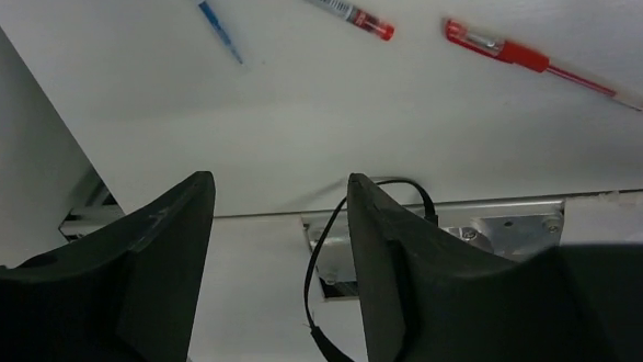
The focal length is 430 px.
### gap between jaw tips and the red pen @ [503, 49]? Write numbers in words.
Seventeen centimetres

